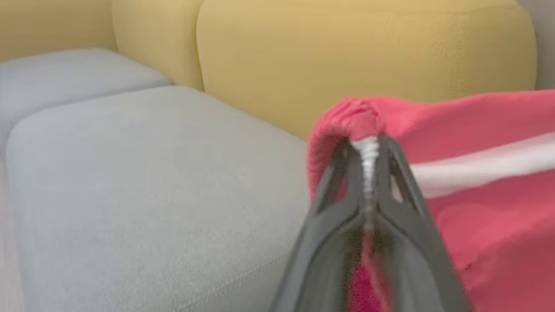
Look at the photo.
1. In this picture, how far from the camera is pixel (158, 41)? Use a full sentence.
Looking through the camera, pixel (158, 41) is about 1.860 m away.
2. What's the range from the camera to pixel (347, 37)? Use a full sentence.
The photo places pixel (347, 37) at a depth of 0.845 m.
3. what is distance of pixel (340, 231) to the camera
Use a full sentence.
The distance between the lens and pixel (340, 231) is 0.075 m.
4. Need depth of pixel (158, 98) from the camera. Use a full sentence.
The camera sees pixel (158, 98) at a depth of 1.372 m.
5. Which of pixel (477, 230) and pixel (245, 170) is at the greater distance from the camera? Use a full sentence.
Seen from the camera, of pixel (477, 230) and pixel (245, 170) the further one is pixel (245, 170).
